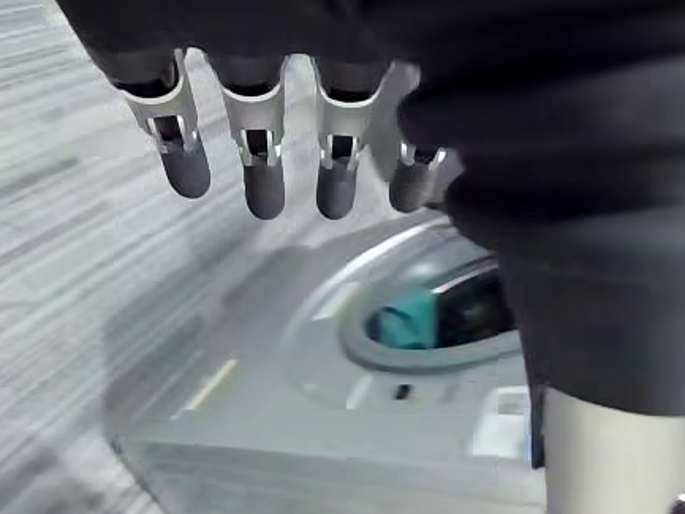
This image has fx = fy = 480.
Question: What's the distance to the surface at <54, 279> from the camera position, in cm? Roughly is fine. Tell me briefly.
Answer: The estimated depth of the surface at <54, 279> from the camera is 61 cm.

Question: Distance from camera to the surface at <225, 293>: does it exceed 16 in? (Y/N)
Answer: Y.

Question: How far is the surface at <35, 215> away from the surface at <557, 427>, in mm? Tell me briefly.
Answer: The distance from the surface at <35, 215> to the surface at <557, 427> is 683 mm.

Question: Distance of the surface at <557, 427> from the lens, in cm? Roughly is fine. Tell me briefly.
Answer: Along the camera's viewing axis, the surface at <557, 427> is 8 cm out.

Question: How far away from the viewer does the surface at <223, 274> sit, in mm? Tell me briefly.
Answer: Looking through the camera, the surface at <223, 274> is about 790 mm away.

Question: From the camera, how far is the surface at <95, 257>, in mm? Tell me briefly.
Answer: Along the camera's viewing axis, the surface at <95, 257> is 651 mm out.

